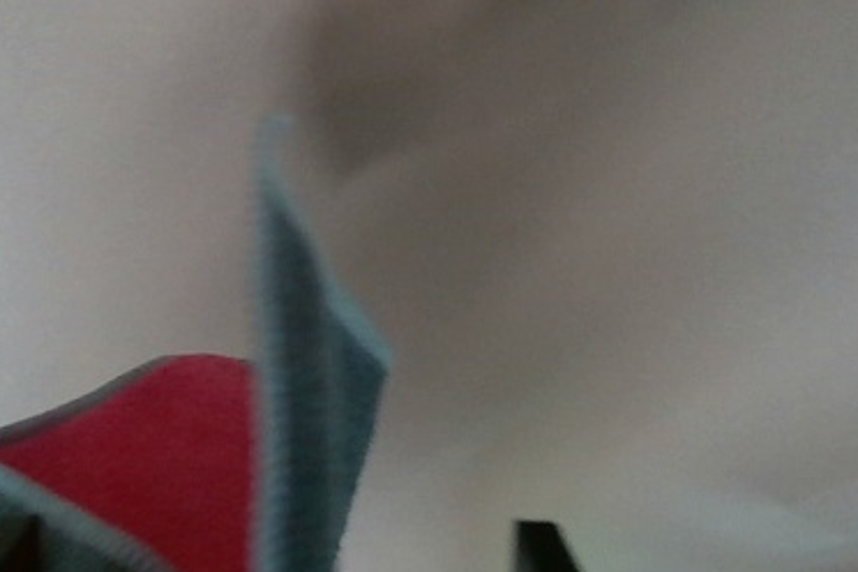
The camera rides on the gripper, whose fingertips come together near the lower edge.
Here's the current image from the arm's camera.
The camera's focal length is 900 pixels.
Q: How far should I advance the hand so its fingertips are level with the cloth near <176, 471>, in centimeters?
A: That'd be 3.7 centimeters.
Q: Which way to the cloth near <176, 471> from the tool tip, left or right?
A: Confirmed: left.
